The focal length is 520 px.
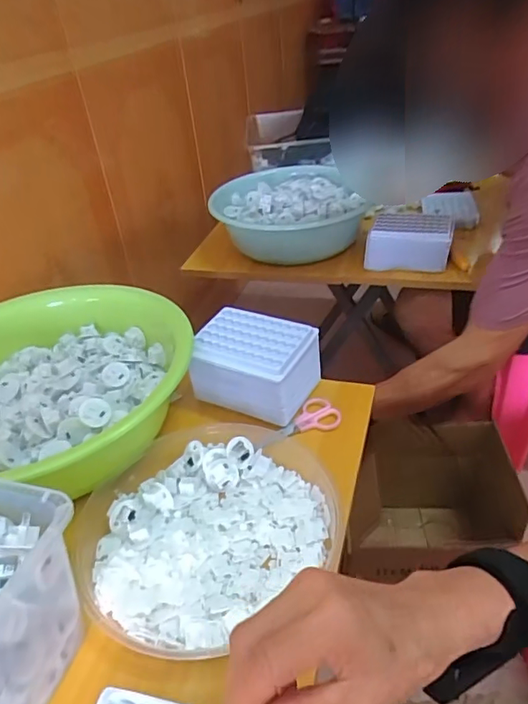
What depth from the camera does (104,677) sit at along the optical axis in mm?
388

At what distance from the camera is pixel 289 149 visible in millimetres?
1029

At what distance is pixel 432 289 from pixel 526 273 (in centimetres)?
18.6

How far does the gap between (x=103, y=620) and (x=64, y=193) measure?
0.839 metres

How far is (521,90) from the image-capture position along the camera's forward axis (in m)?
1.106

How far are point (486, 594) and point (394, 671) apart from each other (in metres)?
0.073

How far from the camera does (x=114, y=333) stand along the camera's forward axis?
2.255 ft

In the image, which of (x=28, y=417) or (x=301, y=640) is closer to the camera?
(x=301, y=640)

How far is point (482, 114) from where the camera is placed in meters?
1.096

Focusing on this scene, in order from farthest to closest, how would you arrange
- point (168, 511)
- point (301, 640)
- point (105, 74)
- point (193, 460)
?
point (105, 74) → point (193, 460) → point (168, 511) → point (301, 640)

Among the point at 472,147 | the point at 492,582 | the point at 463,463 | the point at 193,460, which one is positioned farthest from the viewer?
the point at 472,147

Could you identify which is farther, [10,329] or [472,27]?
[472,27]

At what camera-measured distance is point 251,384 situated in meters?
0.568

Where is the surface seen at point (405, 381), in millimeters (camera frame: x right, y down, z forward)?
(209, 44, 767)

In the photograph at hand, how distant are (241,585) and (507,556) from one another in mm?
215

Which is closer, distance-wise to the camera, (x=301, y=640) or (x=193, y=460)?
(x=301, y=640)

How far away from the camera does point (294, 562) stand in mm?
438

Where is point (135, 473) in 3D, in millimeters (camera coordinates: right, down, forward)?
(-137, 129, 543)

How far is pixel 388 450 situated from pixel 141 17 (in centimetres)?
83.9

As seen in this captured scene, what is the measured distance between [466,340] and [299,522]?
41.7cm

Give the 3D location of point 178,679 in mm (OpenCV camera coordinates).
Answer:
(-65, 246, 382)

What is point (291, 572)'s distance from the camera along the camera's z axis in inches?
17.02

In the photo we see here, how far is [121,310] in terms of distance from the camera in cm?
67.5
